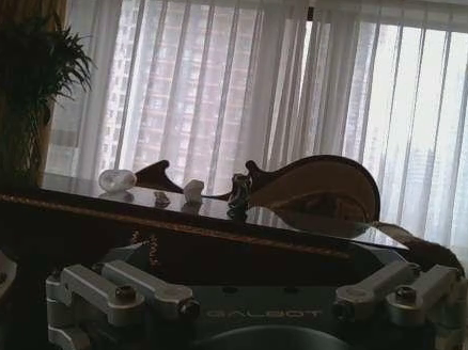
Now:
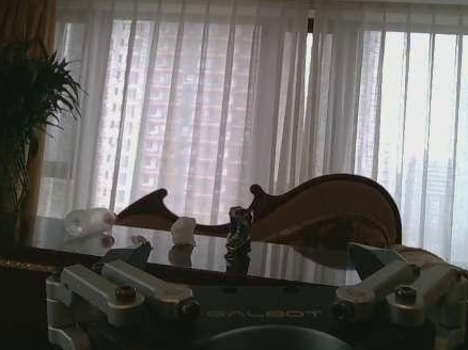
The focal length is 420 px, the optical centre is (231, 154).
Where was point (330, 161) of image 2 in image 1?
[321, 143]
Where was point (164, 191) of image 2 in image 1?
[165, 162]
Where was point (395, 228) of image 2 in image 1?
[375, 207]
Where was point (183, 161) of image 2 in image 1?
[183, 136]
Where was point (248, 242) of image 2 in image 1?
[246, 203]
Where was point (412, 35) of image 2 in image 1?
[405, 29]
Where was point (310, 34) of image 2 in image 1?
[309, 22]
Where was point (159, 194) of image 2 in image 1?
[162, 165]
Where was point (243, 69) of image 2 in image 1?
[244, 52]
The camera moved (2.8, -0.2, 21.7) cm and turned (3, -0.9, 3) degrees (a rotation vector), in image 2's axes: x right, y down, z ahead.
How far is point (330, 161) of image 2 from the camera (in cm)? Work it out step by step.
Same point in image 1: (321, 143)
Lens distortion: small
Without the rotation = (321, 143) rotated by (-3, 0.9, -3) degrees = (328, 160)
Shift in x = 328 - 330 = -2 px, too small to triangulate
Depth by eye: about 295.1 cm
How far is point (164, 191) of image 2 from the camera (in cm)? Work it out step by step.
Same point in image 1: (165, 162)
Lens distortion: small
Without the rotation = (165, 162) rotated by (-3, 0.9, -3) degrees = (173, 187)
Shift in x = 173 - 164 = 9 px, too small to triangulate
Depth by eye: about 248.6 cm
